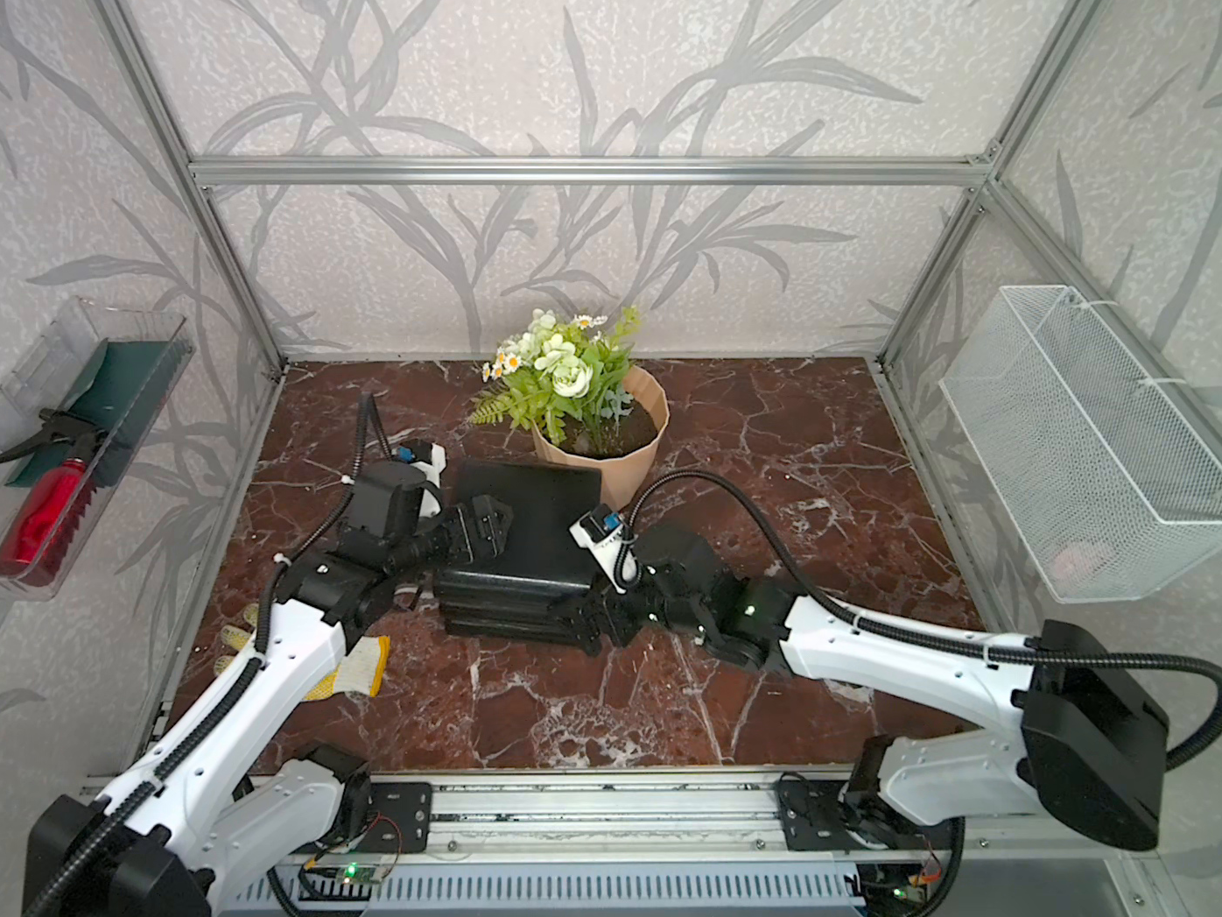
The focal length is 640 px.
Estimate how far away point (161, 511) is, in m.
0.94
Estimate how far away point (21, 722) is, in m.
0.70
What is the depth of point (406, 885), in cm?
71.2
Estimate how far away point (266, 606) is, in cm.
52.2
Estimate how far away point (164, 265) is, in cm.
94.1
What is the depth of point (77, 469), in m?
0.64
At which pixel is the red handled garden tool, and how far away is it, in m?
(36, 543), 0.565 m
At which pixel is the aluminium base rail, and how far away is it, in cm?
(467, 853), 73.0 cm
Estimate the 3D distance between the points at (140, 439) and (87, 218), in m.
0.30
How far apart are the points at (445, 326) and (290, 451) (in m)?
0.36
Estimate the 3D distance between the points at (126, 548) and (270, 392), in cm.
44.0
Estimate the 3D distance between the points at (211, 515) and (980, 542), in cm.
124.6
